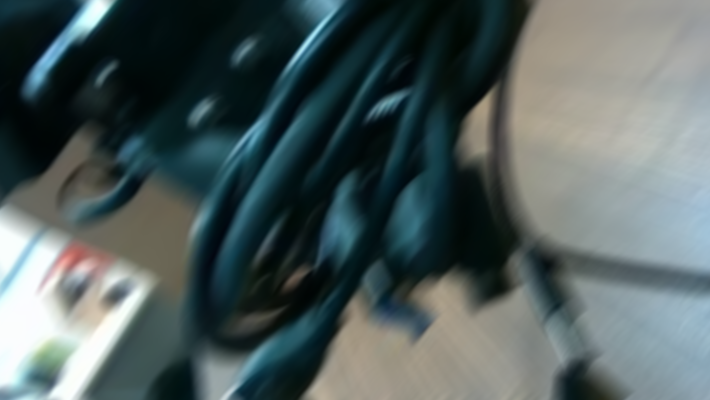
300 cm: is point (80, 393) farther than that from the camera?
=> no
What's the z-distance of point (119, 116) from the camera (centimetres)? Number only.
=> 18.5
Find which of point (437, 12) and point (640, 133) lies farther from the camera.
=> point (640, 133)
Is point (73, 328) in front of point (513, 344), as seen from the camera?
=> no
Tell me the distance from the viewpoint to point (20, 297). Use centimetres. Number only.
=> 249.2
